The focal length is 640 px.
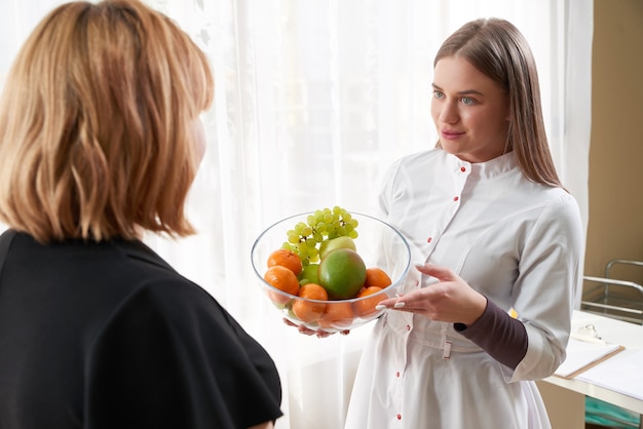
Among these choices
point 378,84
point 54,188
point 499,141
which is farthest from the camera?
point 378,84

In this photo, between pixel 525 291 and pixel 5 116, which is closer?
pixel 5 116

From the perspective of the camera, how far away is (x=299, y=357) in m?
2.05

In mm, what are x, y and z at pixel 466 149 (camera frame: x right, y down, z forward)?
(309, -139, 1349)

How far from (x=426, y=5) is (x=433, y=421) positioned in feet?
5.21

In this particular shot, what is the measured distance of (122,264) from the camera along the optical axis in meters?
0.73

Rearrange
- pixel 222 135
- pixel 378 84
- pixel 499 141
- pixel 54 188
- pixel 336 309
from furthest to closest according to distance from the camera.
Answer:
1. pixel 378 84
2. pixel 222 135
3. pixel 499 141
4. pixel 336 309
5. pixel 54 188

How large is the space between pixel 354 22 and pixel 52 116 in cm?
152

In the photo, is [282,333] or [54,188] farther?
[282,333]

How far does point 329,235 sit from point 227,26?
2.50 feet

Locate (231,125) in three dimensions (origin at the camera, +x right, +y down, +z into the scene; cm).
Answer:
(-26, -25, 181)

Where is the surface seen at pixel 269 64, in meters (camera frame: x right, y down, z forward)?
(-0.15, -0.44, 1.84)

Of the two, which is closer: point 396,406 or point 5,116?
point 5,116

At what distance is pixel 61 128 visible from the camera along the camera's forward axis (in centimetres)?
72

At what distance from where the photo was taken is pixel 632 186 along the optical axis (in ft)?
12.0

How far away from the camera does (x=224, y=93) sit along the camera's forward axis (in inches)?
69.0

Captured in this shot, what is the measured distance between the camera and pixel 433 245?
139cm

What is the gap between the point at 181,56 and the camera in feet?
2.62

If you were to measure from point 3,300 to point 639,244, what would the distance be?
12.4 feet

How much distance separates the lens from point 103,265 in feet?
2.40

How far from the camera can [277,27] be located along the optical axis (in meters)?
1.89

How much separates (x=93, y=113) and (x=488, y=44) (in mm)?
851

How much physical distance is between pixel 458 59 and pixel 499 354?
604mm
